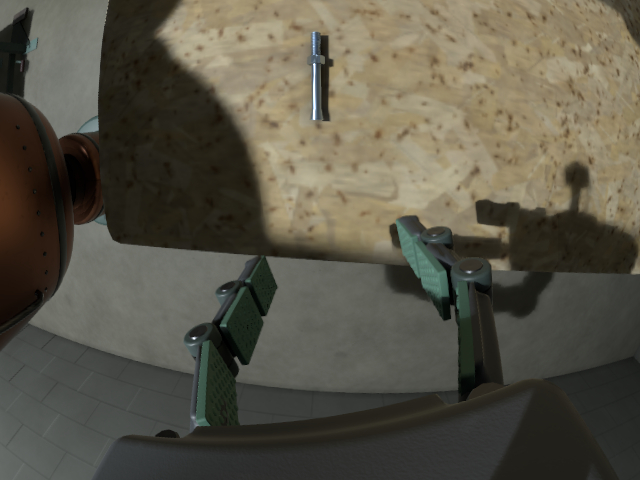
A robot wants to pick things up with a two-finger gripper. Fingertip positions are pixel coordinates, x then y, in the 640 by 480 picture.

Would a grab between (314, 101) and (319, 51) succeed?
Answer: No

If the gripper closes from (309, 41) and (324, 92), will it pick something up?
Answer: No

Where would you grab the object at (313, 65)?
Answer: [[299, 76], [334, 76]]

